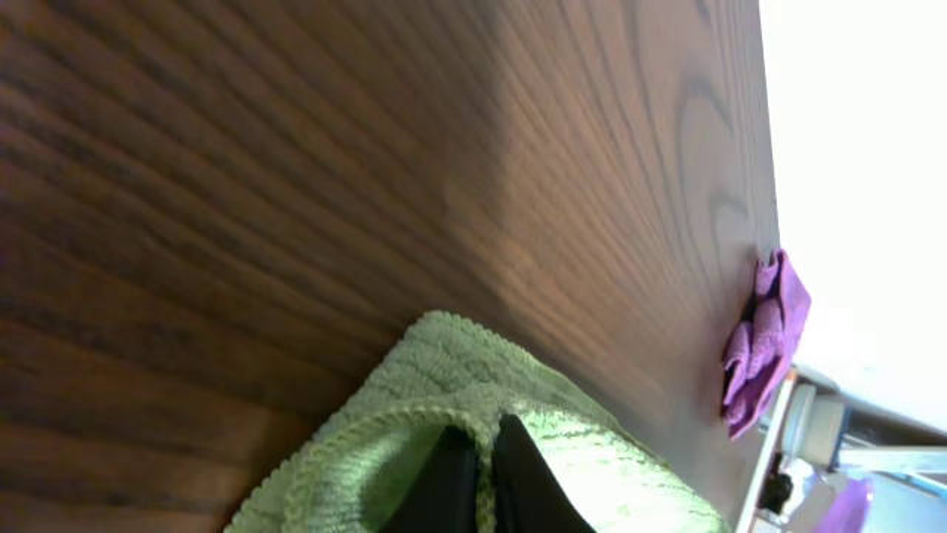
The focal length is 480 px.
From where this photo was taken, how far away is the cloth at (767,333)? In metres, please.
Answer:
approximately 0.440 metres
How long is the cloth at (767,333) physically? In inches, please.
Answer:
approximately 7.4 inches
